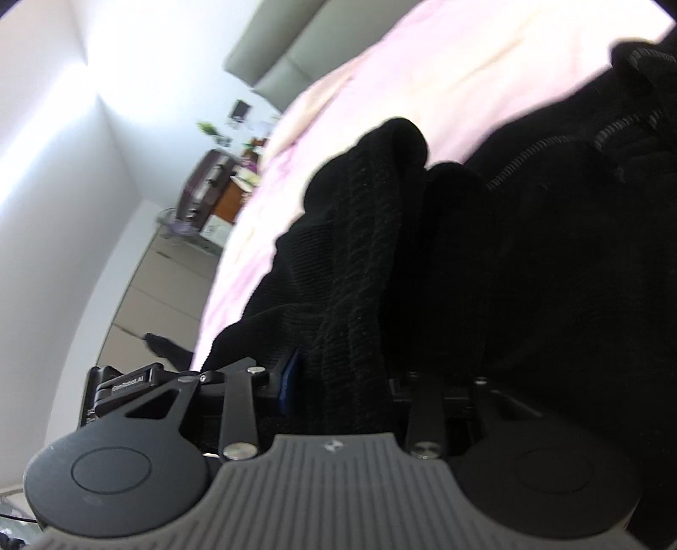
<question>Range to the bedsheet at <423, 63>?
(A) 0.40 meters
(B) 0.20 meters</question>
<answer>A</answer>
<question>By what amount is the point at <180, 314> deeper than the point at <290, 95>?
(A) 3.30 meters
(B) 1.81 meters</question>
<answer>B</answer>
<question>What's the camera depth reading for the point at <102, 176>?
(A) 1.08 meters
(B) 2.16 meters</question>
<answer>B</answer>
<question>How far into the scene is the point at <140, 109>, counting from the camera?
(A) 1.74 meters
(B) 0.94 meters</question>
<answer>A</answer>
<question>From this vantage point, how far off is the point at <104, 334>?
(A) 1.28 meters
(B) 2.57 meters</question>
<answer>B</answer>
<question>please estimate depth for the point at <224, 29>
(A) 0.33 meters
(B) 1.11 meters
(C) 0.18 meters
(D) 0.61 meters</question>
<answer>B</answer>
